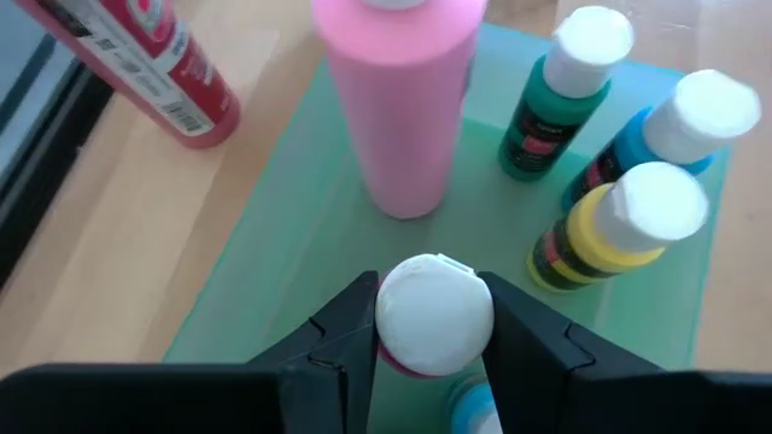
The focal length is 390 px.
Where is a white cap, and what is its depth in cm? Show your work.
Location: (594, 36)
Edges: (556, 29), (610, 69)
Size in pixels = √((610 − 556)² + (69 − 29)²) = 67 px
True size ≈ 2.5 cm
Distance = focal length × true size / size in pixels = 390 × 2.5 / 67 = 14.6 cm
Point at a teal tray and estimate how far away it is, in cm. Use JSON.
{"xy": [311, 235], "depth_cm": 23.2}
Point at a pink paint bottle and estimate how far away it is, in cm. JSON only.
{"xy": [127, 35], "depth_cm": 16.9}
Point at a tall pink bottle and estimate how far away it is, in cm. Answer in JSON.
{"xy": [401, 41], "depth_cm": 10.2}
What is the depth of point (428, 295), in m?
0.086
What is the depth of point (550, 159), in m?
0.207
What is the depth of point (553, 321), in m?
0.074
